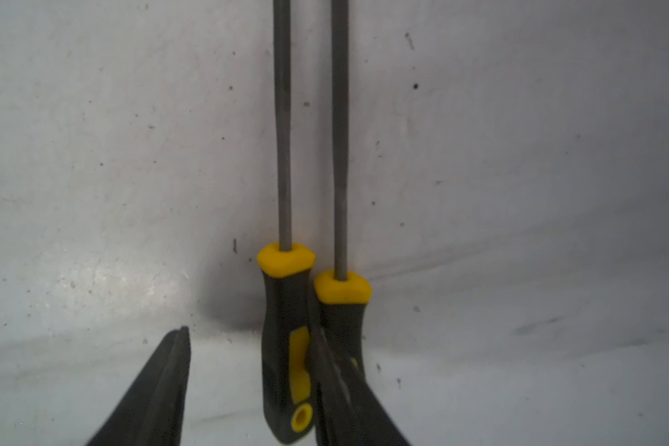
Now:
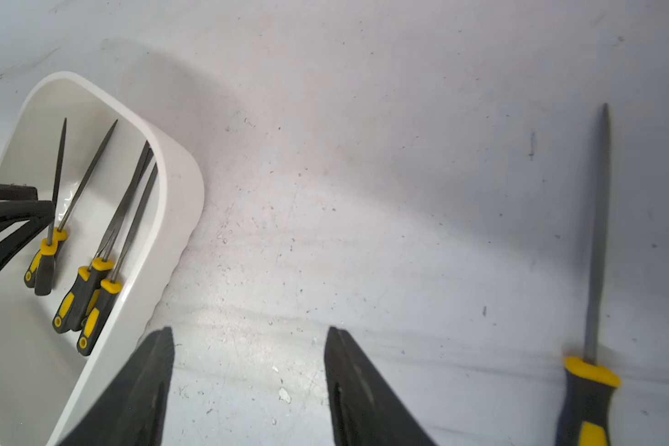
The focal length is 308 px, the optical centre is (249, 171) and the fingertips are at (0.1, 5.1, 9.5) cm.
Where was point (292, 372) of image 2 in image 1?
[3, 429]
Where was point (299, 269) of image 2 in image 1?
out of view
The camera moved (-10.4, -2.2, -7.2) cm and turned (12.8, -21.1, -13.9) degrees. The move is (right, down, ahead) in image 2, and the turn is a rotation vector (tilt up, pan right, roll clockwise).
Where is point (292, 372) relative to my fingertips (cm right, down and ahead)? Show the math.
Match in image 1: (3, 429)
Lens distortion: small
Without the rotation = (3, 429) rotated by (-12.8, 21.1, 13.9) degrees = (69, 429)
Parallax in x = 69 − 292 = -223 px
Pixels from centre = 69 − 249 = -180 px
Depth = (focal length × move right − pixels from centre × move ahead) ÷ parallax = (308 × (-10.4) − (-180) × (-7.2)) ÷ (-223) = (-3203.2 − 1296) ÷ (-223) = -4499.2 ÷ (-223) = 20.2 cm
Right of the camera ≈ 2.8 cm
Down from the camera ≈ 12.3 cm
Offset = (right, down, depth) − fingertips = (2.8, 12.3, 20.2) − (0.1, 5.1, 9.5) = (2.7, 7.2, 10.7) cm
If I closed now, would that point be between the fingertips? no
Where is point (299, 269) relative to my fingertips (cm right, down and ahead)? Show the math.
Match in image 1: out of view, so can't triangulate
Depth by eye ≈ 21.1 cm
Right of the camera ≈ 3.4 cm
Down from the camera ≈ 6.3 cm
Offset = (right, down, depth) − fingertips = (3.4, 6.3, 21.1) − (0.1, 5.1, 9.5) = (3.3, 1.2, 11.6) cm
If I closed now, would that point be between the fingertips? no
